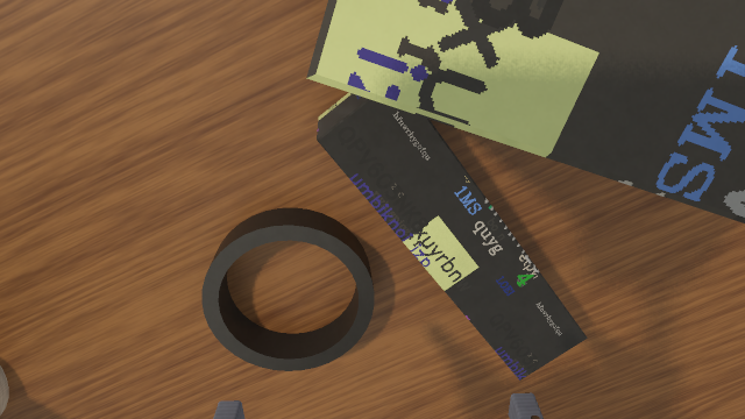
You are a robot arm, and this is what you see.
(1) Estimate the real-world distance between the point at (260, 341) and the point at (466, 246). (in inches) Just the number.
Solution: 5.4
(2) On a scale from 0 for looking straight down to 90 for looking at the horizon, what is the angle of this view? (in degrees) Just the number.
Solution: 23
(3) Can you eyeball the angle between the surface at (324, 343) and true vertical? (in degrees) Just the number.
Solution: 1
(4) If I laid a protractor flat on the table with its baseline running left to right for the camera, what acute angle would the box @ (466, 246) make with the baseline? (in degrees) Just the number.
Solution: 53
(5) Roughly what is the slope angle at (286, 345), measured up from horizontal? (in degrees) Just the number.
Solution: 90
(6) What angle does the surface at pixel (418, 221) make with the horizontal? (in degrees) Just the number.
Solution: 0
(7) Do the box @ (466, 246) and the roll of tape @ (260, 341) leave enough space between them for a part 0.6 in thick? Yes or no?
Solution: Yes
